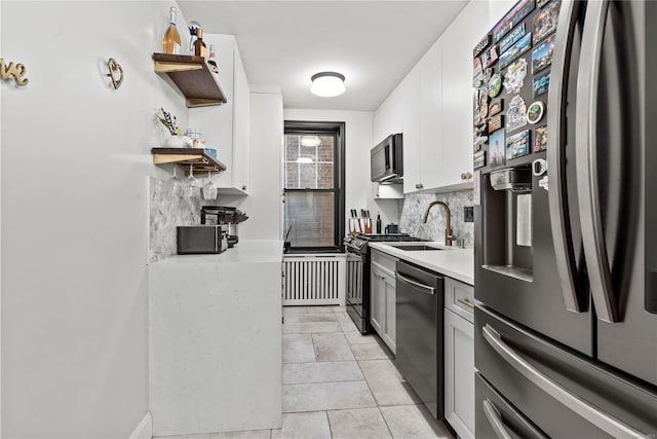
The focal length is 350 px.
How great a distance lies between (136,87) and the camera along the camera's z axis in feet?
5.35

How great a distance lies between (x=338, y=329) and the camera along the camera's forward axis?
344cm

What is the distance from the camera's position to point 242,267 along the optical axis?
1.80 meters

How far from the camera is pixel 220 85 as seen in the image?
2.40 m

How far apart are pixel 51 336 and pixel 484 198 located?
1.43 m

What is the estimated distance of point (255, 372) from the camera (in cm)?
181

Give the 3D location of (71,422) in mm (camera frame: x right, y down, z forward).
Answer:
(-847, 666, 1141)

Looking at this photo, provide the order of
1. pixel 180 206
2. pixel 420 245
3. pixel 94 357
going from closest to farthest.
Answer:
1. pixel 94 357
2. pixel 180 206
3. pixel 420 245

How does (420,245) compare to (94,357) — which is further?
(420,245)

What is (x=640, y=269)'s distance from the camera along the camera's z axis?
612 millimetres

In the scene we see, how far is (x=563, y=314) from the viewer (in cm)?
79

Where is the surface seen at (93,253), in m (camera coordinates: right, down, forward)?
(-0.86, 0.12, 1.27)

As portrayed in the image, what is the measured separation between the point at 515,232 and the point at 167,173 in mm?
1875

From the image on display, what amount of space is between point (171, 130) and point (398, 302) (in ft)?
5.86

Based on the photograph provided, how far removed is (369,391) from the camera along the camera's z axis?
2.23 metres

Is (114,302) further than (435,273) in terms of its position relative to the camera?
No

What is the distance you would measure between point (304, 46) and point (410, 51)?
870mm

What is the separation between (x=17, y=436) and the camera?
37.0 inches

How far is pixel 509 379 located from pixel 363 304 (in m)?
2.32

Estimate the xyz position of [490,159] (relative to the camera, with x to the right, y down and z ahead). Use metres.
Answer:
(0.51, -0.19, 1.10)

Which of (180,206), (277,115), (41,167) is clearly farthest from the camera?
(277,115)

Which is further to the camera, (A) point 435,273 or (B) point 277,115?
(B) point 277,115

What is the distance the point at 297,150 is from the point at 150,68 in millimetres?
2854
